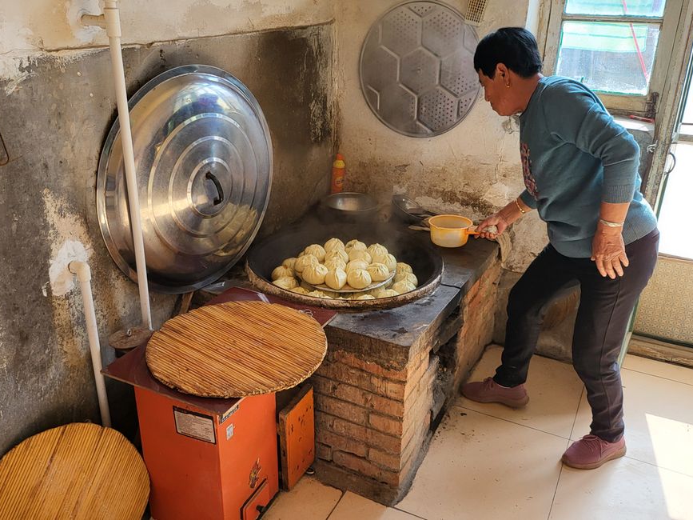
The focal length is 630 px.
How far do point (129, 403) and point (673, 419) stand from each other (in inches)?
109

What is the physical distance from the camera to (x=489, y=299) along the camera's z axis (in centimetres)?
380

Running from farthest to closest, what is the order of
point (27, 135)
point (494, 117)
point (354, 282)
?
1. point (494, 117)
2. point (354, 282)
3. point (27, 135)

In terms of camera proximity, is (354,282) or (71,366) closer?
(71,366)

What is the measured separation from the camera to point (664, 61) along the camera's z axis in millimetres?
3222

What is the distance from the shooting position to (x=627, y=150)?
2345 millimetres

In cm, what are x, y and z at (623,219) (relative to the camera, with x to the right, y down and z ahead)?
(108, -16, 249)

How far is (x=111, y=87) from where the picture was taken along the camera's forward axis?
235 cm

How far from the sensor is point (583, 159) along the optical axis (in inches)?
101

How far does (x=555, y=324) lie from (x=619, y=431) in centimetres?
90

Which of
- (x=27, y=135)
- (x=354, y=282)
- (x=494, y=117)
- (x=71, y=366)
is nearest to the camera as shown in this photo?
(x=27, y=135)

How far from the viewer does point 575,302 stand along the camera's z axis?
12.2 ft

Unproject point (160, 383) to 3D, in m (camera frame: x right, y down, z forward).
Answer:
(-0.63, 0.42, 2.16)

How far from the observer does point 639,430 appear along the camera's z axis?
327cm

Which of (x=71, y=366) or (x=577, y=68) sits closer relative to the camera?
(x=71, y=366)

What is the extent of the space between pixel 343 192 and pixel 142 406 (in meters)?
1.98

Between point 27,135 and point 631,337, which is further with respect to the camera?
point 631,337

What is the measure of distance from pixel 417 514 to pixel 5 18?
2.41m

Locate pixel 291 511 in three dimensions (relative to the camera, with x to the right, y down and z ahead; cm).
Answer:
(-24, 108, 272)

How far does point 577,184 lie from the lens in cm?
261

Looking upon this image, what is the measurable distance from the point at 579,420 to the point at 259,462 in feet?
5.75

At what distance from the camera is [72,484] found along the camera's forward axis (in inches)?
91.3

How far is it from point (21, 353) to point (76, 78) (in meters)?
0.99
